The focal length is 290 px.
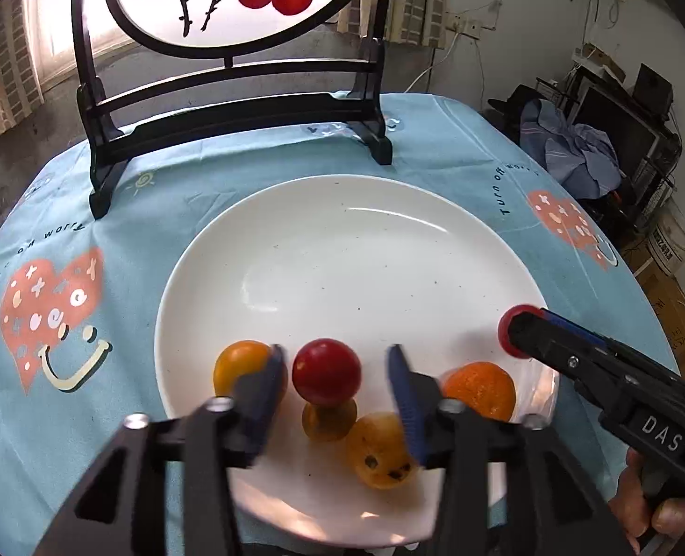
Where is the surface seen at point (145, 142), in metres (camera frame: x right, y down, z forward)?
(-0.232, -0.162, 0.253)

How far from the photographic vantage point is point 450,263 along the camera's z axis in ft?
0.72

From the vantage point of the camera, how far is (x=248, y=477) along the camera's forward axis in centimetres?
10.5

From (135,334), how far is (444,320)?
21.7 cm

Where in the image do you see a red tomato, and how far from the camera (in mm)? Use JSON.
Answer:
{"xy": [326, 371], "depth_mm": 103}

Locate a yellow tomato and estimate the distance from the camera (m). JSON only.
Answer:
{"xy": [239, 362], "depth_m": 0.122}

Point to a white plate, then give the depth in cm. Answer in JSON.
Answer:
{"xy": [358, 243], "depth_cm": 22.4}

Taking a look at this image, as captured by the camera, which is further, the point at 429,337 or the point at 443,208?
the point at 443,208

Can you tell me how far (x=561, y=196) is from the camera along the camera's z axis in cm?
32.4

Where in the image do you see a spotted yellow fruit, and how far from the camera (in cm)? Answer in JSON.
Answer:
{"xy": [379, 453], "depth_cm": 10.5}

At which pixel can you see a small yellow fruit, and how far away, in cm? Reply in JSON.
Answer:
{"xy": [328, 420], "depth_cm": 12.0}

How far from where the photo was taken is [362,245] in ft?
0.73

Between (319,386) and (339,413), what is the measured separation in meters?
0.03

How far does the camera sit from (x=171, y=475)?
111 millimetres

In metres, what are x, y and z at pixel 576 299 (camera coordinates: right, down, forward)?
(0.222, 0.021, 0.205)

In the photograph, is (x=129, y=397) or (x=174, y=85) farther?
(x=174, y=85)

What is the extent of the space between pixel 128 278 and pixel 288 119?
25.2 cm

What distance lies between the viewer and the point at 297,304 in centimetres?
18.7

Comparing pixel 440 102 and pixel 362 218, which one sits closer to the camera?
pixel 362 218

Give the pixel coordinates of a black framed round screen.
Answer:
[237, 98]

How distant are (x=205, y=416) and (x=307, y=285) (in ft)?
0.44

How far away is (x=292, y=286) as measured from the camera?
0.640 ft

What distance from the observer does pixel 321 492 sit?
11.4cm
